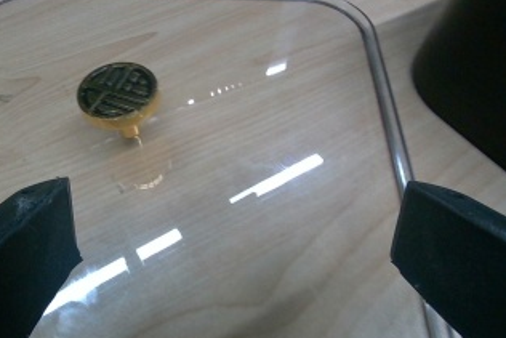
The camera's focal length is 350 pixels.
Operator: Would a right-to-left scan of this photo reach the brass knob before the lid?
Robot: No.
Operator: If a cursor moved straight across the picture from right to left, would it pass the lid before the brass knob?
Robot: Yes.
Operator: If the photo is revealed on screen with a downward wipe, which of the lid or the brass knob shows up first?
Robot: The brass knob.
